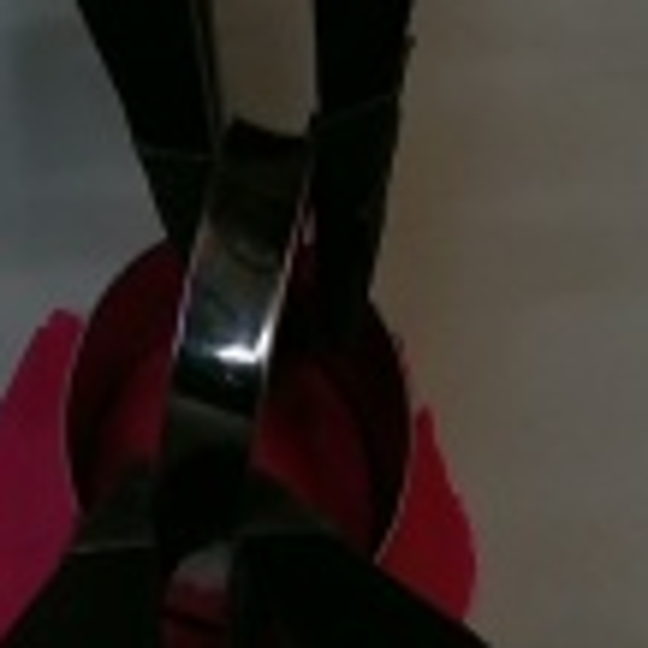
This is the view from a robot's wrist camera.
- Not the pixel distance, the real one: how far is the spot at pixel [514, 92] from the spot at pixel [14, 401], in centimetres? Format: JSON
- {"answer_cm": 11.0}
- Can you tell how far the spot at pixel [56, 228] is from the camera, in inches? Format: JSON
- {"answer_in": 7.1}
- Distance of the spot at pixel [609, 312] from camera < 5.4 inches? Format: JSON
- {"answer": false}
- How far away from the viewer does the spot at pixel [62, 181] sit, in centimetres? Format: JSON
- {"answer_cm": 18.2}
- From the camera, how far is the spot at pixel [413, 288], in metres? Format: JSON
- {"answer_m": 0.184}
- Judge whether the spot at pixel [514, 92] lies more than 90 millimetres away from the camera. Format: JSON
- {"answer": true}
